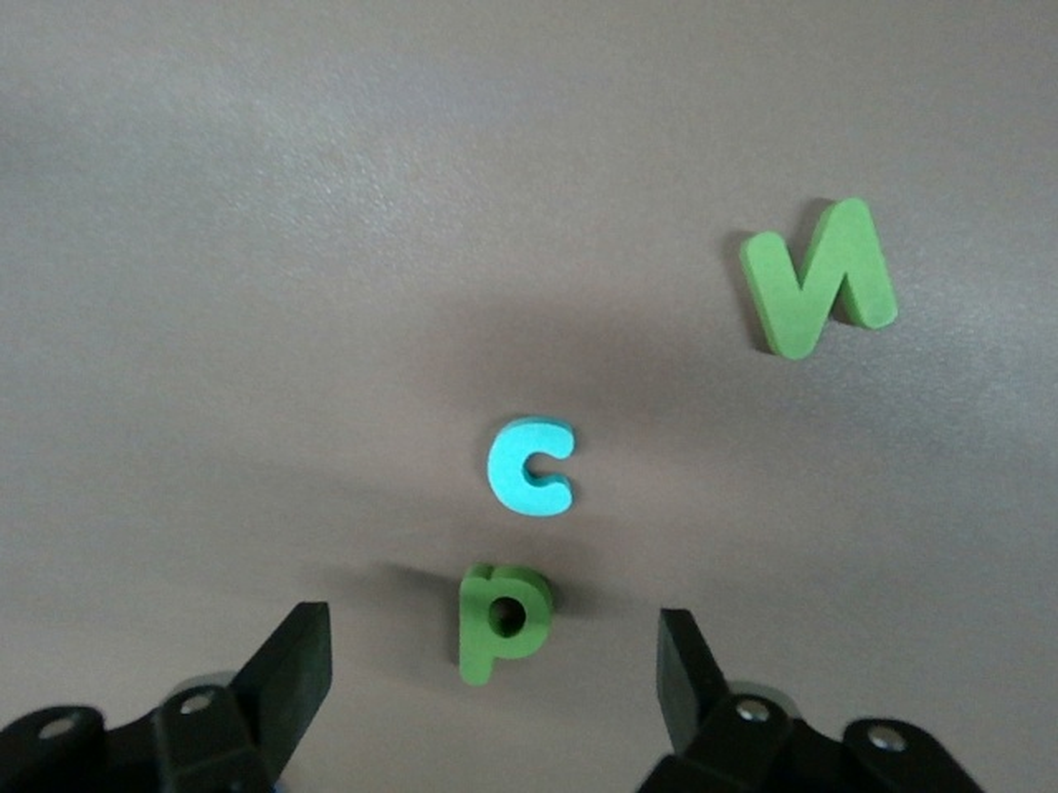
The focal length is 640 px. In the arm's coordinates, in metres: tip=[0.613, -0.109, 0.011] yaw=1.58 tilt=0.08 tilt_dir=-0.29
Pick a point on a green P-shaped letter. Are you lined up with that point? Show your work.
Green P-shaped letter: pixel (505, 602)
Spot straight below the gripper: (497, 625)
Offset right in the image ≈ 0.002 m
Offset up in the image ≈ 0.005 m
Image right, in the arm's axes = (cos(yaw), sin(yaw)) = (cos(1.58), sin(1.58)) = (-0.009, 1.000)
Image up, in the arm's axes = (-sin(yaw), cos(yaw)) = (-1.000, -0.009)
Move = offset right × image right + offset up × image up = 0.002 × (-0.009, 1.000) + 0.005 × (-1.000, -0.009) = (-0.005, 0.002) m
Target = tip + move = (0.613, -0.109) + (-0.005, 0.002) = (0.608, -0.107) m
Length of the move = √((-0.005)² + 0.002²) = 0.005 m
Lined up (within 0.02 m)? 0.005 < 0.02, so yes
